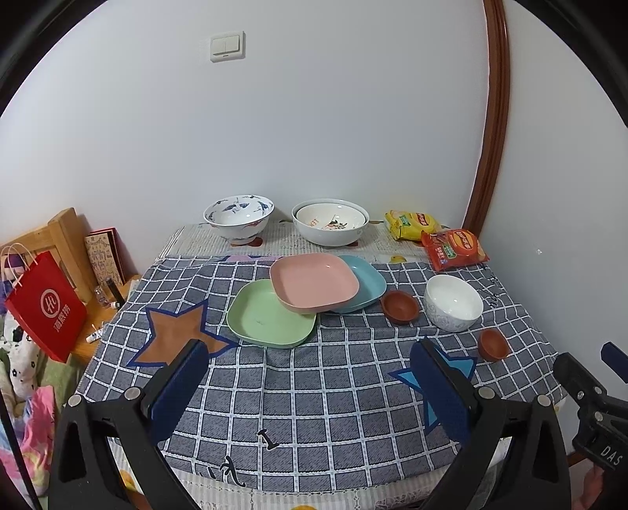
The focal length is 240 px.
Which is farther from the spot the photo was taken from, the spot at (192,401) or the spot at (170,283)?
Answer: The spot at (170,283)
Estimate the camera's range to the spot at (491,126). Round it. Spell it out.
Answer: Fifty centimetres
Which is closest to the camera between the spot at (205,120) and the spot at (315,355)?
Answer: The spot at (315,355)
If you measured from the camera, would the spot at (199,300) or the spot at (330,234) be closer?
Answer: The spot at (199,300)
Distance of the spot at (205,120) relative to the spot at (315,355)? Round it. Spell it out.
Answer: Sixty-three centimetres
